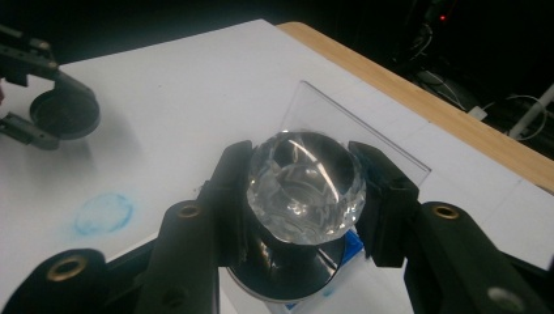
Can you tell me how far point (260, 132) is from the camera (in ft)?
1.15

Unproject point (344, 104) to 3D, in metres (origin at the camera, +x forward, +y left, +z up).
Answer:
(0.401, -0.096, 0.074)

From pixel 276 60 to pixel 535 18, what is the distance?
4.815 ft

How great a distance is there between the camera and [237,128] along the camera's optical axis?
1.154 ft

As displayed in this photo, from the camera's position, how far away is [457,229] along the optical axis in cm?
6.3

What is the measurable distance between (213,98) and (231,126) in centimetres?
6.4

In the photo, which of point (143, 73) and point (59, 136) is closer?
point (59, 136)

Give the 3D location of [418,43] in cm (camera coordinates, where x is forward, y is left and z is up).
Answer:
(169.9, -85.6, 68.0)

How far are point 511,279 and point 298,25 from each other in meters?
0.65

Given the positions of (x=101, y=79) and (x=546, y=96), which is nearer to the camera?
(x=101, y=79)

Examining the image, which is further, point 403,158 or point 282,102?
point 282,102

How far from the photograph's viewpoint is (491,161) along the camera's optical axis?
0.34 meters

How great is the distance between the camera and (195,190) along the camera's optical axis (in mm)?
284

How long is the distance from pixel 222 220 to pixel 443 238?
0.05 m

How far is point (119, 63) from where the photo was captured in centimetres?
43.6

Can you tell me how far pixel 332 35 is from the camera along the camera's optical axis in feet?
4.76

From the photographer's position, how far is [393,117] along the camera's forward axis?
1.269 ft
